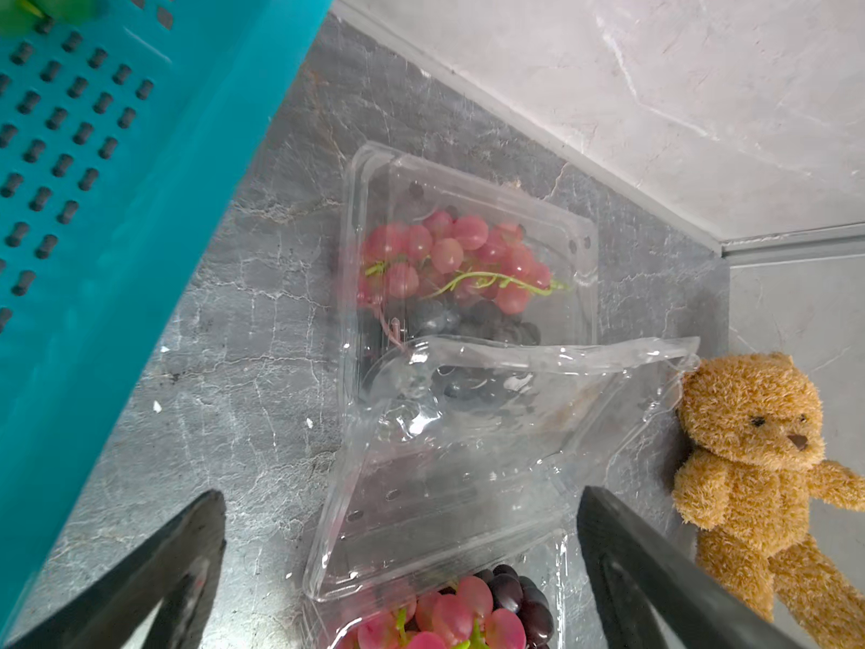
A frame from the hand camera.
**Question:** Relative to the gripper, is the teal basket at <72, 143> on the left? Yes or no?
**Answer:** Yes.

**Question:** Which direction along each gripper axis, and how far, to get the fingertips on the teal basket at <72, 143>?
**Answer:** 13.6 centimeters left, 7.8 centimeters up, 9.9 centimeters forward.

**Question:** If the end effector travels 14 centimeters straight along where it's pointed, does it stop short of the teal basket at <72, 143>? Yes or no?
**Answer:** No.

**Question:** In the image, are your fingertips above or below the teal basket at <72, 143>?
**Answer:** Below.

